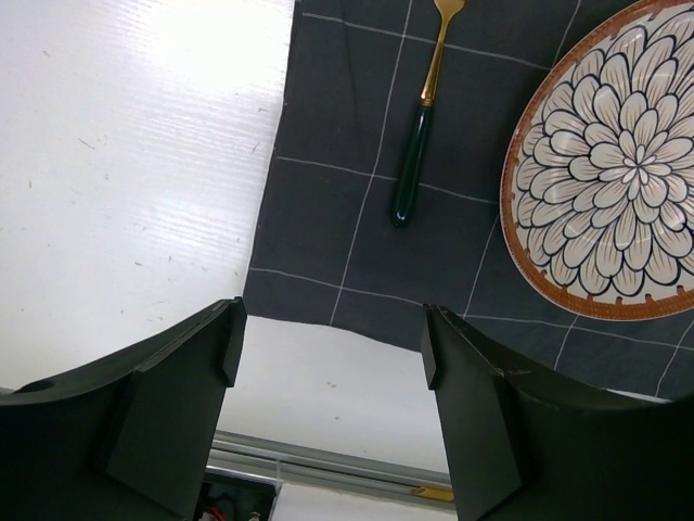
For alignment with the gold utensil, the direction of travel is right.
